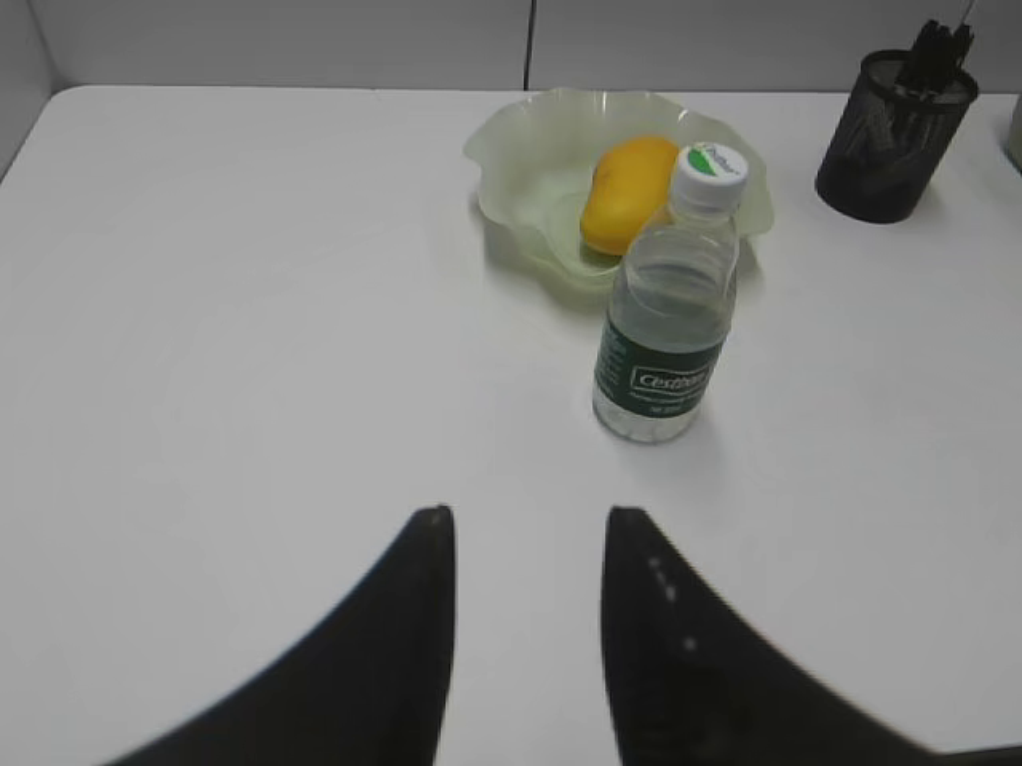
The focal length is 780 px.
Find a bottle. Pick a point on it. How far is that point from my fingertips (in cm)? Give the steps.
Where the fingertips would meet: pixel (529, 586), depth ≈ 12.0 cm
Bottle: pixel (673, 299), depth ≈ 36.8 cm
Forward = object depth - fingertip depth = 36.8 - 12.0 = 24.8 cm
Right of the fingertips ≈ 7.3 cm
Down from the fingertips ≈ -6.2 cm
Distance = sqrt(forward^2 + right^2 + down^2) = sqrt(24.8^2 + 7.3^2 + (-6.2)^2) = 26.6 cm
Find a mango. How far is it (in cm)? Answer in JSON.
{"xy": [633, 171], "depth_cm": 53.7}
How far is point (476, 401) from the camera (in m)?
0.455
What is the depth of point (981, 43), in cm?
73.1
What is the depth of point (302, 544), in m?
0.384
